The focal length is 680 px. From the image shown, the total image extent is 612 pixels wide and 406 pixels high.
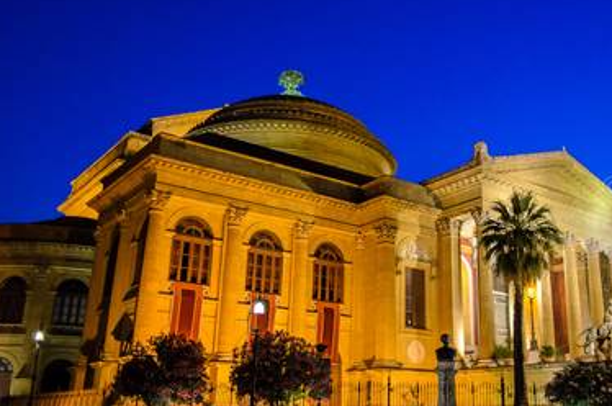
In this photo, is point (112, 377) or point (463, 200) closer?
point (112, 377)

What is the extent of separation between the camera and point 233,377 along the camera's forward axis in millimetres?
26849

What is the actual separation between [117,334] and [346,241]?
1342cm

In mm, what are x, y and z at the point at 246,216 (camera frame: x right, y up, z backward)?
(-2945, -693, -34710)

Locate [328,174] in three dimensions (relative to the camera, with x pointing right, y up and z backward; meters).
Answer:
(1.39, 1.76, -41.99)

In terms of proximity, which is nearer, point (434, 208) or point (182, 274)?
point (182, 274)

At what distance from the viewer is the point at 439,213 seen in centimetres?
3928

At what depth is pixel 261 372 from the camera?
84.5ft

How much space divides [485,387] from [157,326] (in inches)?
627

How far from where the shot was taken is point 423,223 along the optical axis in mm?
38805

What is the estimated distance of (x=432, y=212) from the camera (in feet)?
128

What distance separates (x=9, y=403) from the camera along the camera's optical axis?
3725cm

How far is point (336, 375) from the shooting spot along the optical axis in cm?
3590

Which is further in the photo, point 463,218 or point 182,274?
point 463,218

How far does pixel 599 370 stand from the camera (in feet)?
81.8

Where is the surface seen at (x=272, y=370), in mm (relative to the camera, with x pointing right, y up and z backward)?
(-1209, -6240, -25812)

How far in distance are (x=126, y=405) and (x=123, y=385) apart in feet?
9.41

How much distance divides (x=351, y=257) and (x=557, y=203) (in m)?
13.1

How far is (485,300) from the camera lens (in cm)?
3588

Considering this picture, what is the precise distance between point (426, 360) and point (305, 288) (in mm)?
7689

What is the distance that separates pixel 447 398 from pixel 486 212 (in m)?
12.1
